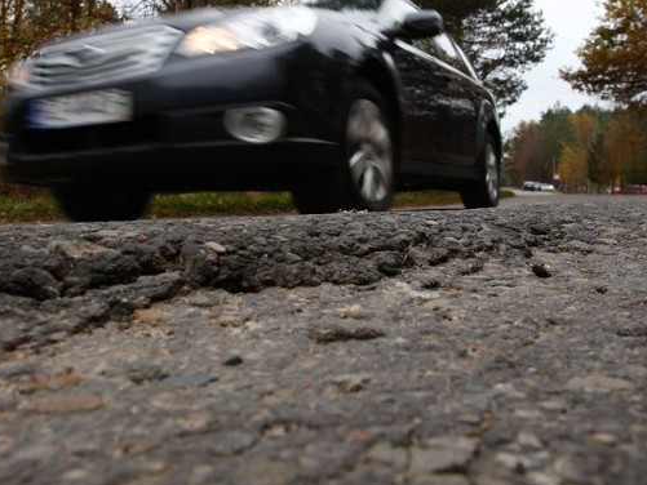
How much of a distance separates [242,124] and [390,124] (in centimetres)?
115

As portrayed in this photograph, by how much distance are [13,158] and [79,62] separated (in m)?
0.61

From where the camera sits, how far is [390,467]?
35.5 inches

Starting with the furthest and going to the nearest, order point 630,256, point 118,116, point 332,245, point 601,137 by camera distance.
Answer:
point 601,137, point 118,116, point 630,256, point 332,245

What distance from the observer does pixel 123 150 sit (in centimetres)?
320

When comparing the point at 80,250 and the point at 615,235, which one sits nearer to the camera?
the point at 80,250

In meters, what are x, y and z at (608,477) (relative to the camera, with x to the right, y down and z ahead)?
(0.34, 0.28, 0.87)

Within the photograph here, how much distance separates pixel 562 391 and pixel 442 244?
1.36m

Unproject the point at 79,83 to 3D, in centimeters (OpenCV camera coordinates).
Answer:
(-113, -74, 333)

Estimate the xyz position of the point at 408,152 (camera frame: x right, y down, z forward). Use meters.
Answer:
(0.49, -0.52, 4.23)

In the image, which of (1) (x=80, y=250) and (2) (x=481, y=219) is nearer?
(1) (x=80, y=250)

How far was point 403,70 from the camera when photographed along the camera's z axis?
412 centimetres

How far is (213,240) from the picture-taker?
6.89ft

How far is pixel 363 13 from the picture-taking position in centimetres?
413

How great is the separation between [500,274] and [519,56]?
1004 inches

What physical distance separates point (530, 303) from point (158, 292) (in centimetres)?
95

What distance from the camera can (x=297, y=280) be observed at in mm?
2004

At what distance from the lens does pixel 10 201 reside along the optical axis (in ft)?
27.3

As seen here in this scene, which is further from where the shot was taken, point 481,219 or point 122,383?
point 481,219

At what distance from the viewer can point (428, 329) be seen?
159 centimetres

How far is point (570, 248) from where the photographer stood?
277 cm

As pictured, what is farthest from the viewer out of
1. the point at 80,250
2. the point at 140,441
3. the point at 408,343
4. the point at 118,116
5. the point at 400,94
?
the point at 400,94

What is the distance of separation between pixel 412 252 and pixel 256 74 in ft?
3.89
